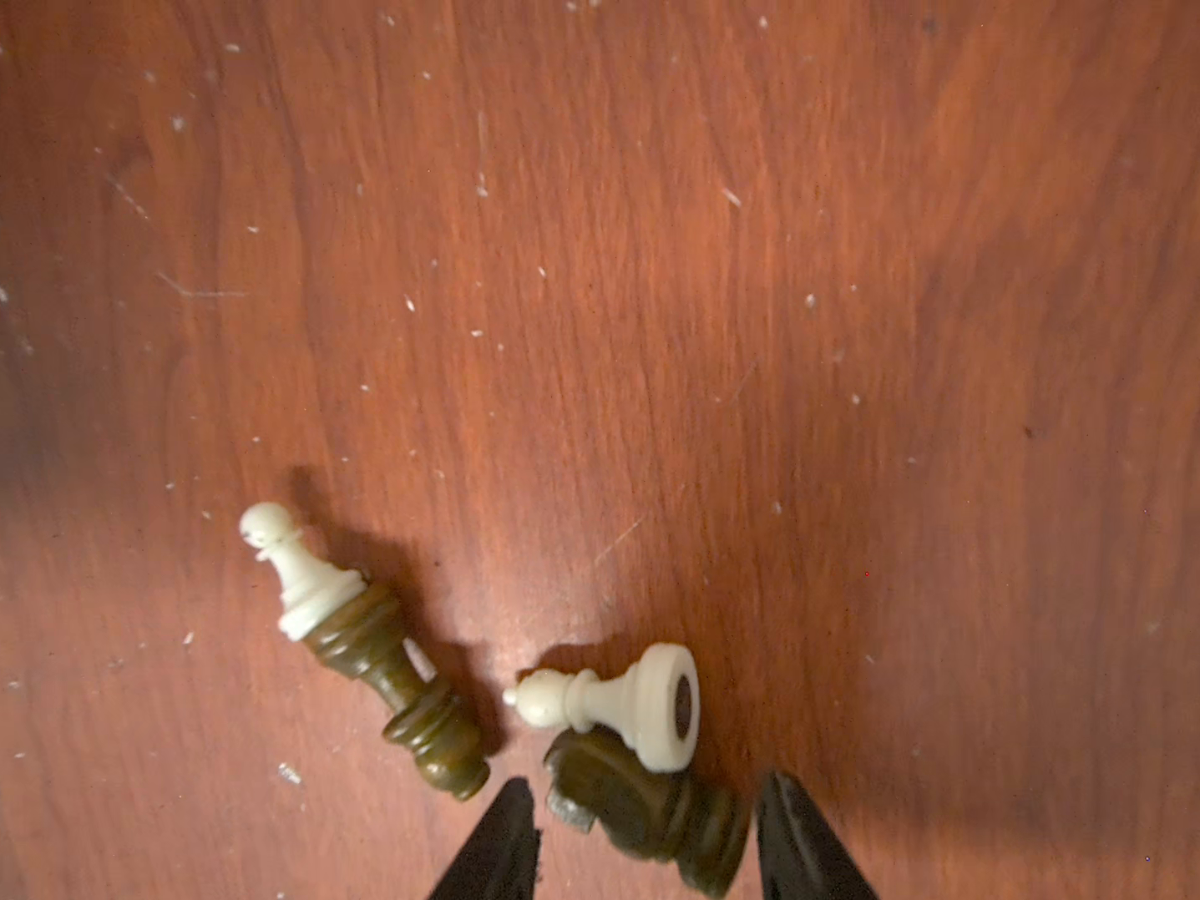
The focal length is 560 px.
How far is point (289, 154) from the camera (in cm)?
10.1
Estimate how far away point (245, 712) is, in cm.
12.4
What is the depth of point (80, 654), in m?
0.128
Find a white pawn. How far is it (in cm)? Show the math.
Pixel: (297, 553)
Opposite edges: (248, 508), (330, 614)
Size in pixels = sqrt((330 - 248)^2 + (614 - 508)^2) = 134 px
Actual size: about 2.5 cm
Distance from the camera = focal length * actual size / size in pixels = 560 * 2.5 / 134 = 10.4 cm
